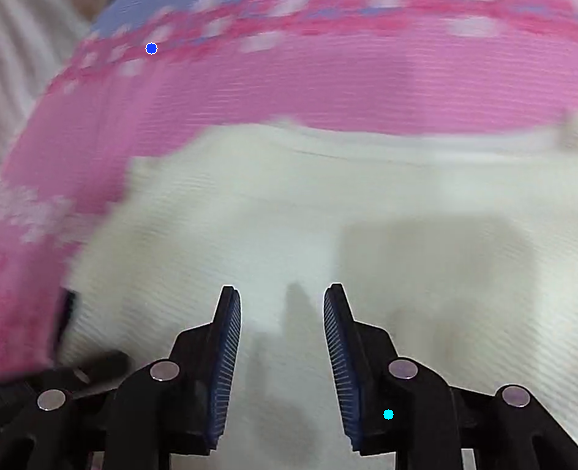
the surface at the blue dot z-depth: 41.4cm
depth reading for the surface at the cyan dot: 7.3cm
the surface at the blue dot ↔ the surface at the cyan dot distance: 47.6cm
